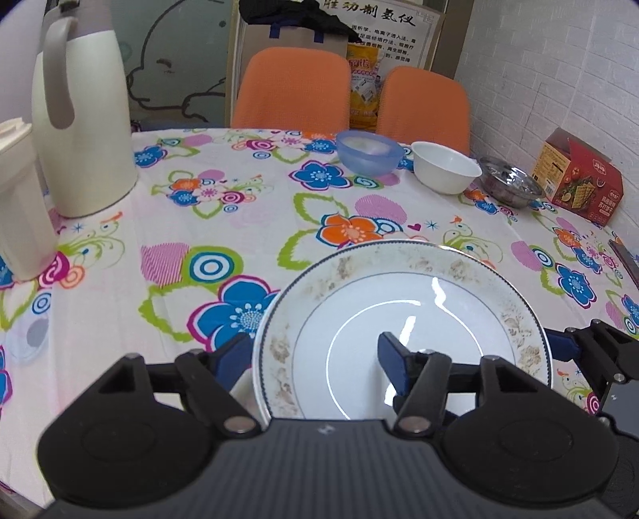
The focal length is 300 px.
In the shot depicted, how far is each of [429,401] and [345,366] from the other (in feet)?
0.306

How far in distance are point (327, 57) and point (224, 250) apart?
32.87 inches

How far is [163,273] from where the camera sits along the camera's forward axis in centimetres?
22.7

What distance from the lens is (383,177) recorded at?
1.382ft

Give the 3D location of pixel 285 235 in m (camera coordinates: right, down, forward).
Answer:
(-0.043, -0.029, 0.288)

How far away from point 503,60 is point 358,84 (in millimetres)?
652

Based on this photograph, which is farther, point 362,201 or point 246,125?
point 246,125

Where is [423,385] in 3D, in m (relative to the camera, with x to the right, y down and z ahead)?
(0.027, 0.035, 0.080)

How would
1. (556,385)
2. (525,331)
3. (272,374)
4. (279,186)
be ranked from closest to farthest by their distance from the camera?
(272,374) < (525,331) < (556,385) < (279,186)

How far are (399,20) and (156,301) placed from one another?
1.491 m

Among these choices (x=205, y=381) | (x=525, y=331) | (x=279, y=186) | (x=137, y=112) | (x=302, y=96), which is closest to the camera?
(x=205, y=381)

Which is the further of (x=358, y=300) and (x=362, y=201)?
(x=362, y=201)

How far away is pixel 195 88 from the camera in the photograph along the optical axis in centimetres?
118.3

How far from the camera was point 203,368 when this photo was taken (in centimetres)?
8.6

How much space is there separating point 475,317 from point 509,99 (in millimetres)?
1136

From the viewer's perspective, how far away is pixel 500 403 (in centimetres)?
6.2

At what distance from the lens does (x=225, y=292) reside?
22.6 cm

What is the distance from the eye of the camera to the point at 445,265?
19.5 cm

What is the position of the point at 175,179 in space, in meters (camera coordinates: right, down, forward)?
(-0.202, -0.112, 0.340)

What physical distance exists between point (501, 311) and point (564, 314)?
18.7 cm

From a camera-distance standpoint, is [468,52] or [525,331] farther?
[468,52]

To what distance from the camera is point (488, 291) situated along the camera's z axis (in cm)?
18.1

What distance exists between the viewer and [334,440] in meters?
0.055
